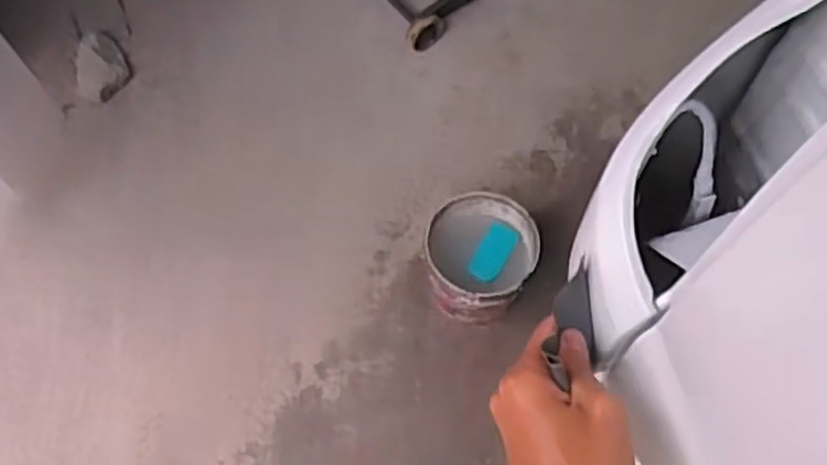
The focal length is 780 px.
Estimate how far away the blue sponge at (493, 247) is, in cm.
142.3
